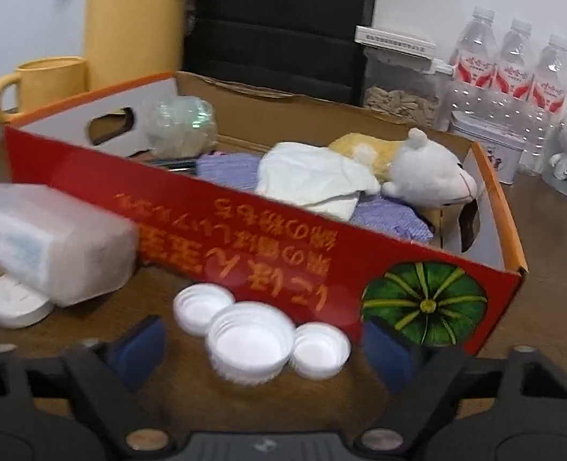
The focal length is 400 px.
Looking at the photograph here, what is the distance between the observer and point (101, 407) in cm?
6.2

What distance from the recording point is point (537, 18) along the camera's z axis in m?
0.457

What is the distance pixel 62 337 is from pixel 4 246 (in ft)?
0.177

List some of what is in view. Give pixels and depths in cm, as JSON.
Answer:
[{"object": "plush toy", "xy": [422, 163], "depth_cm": 24.9}, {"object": "translucent plastic jar", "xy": [51, 244], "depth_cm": 15.5}, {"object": "seed jar", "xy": [400, 93], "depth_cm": 47.6}, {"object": "red cardboard box", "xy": [266, 265], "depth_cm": 19.4}]

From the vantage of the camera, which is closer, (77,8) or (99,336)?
(99,336)

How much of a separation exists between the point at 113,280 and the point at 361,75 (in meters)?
0.433

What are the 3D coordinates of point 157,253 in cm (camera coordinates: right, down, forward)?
(-7.1, 1.3, 21.8)

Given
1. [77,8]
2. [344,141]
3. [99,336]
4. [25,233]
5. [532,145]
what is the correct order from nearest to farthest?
[25,233], [99,336], [344,141], [532,145], [77,8]

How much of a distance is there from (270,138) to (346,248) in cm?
25.7

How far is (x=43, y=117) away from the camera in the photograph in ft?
0.834

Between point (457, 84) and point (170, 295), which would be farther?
point (457, 84)

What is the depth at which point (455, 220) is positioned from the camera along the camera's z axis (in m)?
0.294

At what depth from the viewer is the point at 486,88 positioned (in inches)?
19.60

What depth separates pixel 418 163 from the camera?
0.250 m

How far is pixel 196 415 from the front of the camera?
153 mm

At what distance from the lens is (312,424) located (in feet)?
0.518

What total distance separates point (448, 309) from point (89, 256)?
164 mm

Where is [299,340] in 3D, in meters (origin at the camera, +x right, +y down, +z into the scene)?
(0.008, 0.051, 0.182)
